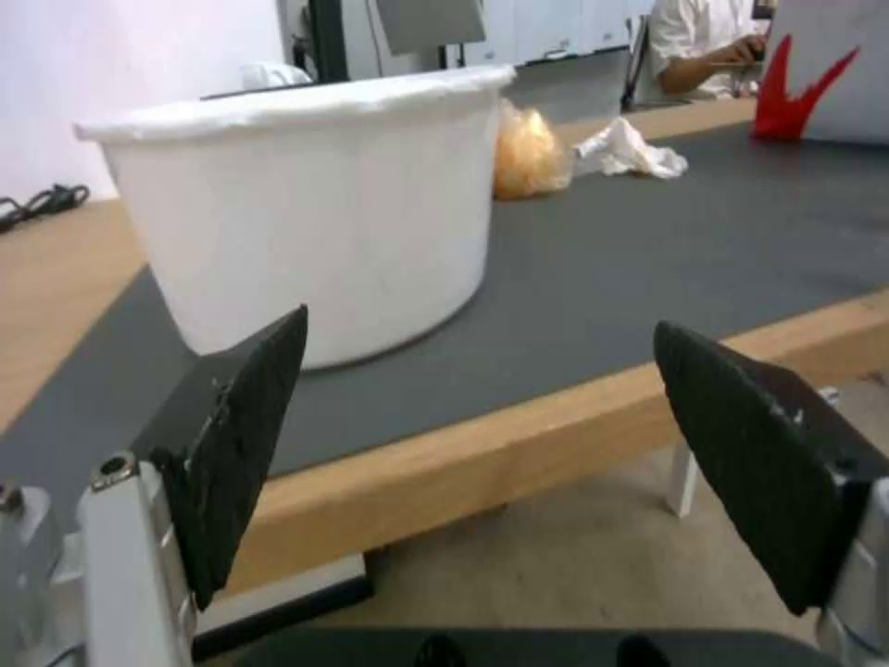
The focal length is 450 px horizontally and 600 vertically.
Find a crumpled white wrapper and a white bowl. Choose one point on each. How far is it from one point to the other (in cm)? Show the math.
Crumpled white wrapper: at (631, 150), depth ≈ 46.8 cm
White bowl: at (305, 212), depth ≈ 18.4 cm
Difference across the image ≈ 27.5 cm
Depth difference = 46.8 - 18.4 = 28.4 cm
Total distance = sqrt(difference across the image^2 + depth difference^2) = sqrt(27.5^2 + 28.4^2) = 39.5 cm
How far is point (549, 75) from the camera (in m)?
2.97
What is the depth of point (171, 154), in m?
0.17
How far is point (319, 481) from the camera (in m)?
0.18
